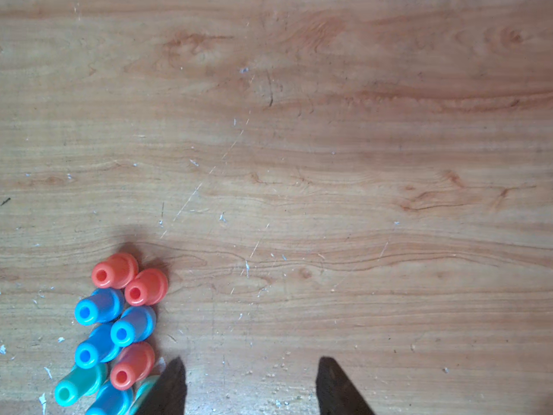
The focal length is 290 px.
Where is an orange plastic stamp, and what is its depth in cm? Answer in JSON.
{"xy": [146, 289], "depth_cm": 20.9}
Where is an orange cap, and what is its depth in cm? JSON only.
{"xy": [135, 359], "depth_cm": 21.0}
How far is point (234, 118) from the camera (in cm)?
24.8
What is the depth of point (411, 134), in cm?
24.1
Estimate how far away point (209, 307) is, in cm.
23.7
